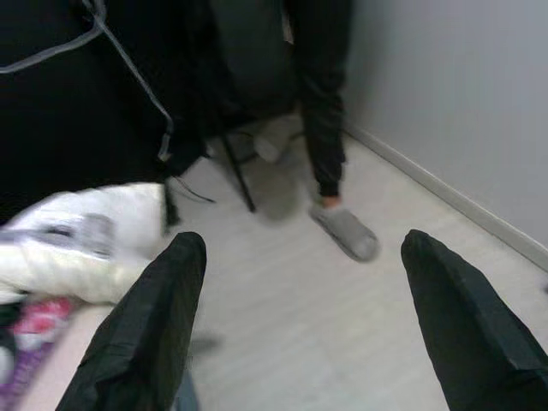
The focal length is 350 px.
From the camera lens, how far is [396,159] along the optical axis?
3.898ft

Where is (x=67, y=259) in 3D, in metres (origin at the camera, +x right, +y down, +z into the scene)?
(-0.274, 0.070, 0.464)

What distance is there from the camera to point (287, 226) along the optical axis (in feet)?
3.627

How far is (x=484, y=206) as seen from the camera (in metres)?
0.938

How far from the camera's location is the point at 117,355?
6.0cm

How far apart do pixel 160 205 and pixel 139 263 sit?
0.422 feet

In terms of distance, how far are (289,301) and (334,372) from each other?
0.201 meters

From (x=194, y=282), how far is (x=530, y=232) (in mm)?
984

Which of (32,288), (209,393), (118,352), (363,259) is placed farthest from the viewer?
(363,259)

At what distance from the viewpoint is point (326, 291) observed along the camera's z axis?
921mm

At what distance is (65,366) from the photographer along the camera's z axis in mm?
439

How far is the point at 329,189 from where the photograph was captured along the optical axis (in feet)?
3.281

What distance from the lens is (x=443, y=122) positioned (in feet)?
3.054

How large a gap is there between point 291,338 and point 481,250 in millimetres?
554

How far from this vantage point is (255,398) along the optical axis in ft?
2.564

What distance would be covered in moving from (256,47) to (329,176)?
430mm

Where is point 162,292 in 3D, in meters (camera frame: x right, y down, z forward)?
(-0.023, 0.018, 0.072)

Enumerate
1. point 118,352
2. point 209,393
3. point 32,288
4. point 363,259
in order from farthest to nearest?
point 363,259 → point 209,393 → point 32,288 → point 118,352

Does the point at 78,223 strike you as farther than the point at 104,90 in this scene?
No

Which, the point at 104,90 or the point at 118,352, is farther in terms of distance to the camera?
the point at 104,90

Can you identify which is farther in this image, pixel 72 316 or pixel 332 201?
pixel 332 201

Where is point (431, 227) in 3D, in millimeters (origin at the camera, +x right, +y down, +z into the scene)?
(449, 63, 1014)

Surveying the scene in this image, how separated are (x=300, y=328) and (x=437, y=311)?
0.829 m
